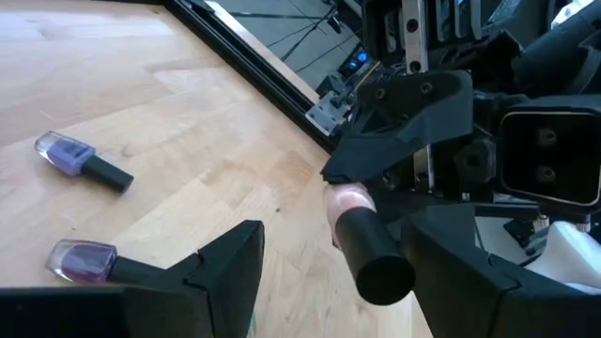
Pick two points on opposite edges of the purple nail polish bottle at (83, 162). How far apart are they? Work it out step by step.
Actual span ≈ 2.1 cm
Endpoints: (79, 174), (90, 146)
Span in pixels = √((90 − 79)² + (174 − 146)²) = 30 px
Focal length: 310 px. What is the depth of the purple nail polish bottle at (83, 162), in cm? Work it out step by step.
Distance = focal length × actual span / span in pixels = 310 × 2.1 / 30 = 21.7 cm
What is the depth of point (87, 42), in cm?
31.5
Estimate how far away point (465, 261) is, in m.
0.070
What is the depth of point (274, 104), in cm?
48.2
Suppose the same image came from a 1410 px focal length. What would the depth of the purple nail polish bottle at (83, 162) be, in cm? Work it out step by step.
Distance = focal length × actual span / span in pixels = 1410 × 2.1 / 30 = 98.7 cm
